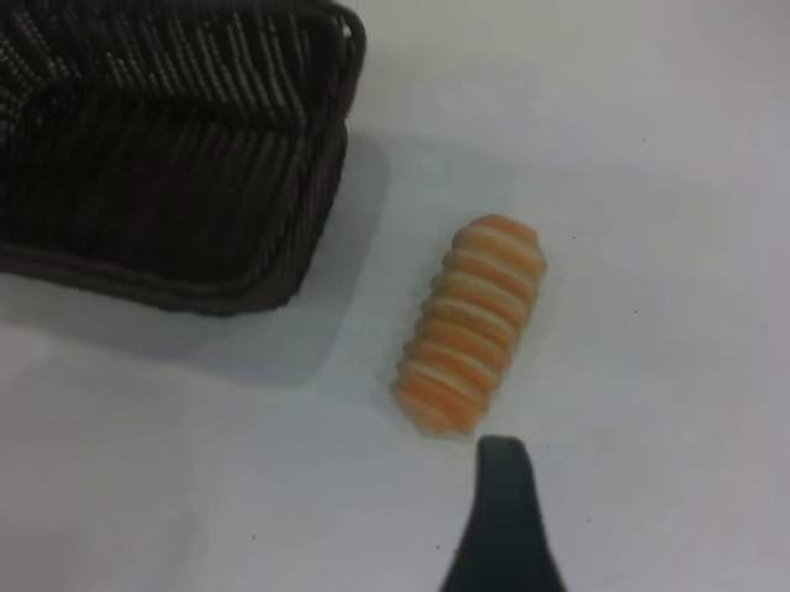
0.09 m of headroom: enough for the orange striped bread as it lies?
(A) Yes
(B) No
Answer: A
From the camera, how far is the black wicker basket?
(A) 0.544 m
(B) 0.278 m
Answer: A
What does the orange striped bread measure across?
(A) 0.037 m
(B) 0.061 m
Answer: B
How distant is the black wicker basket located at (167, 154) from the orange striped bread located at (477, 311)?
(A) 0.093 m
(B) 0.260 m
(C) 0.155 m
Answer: B
